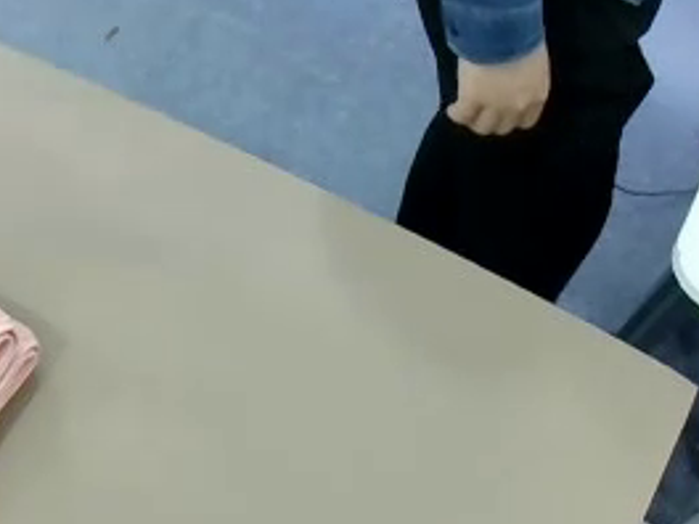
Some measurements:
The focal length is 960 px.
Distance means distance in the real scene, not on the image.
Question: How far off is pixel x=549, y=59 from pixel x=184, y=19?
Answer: 1383 millimeters

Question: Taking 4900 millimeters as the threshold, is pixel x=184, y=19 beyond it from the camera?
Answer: no

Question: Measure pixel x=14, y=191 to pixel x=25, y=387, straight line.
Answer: 199 millimeters

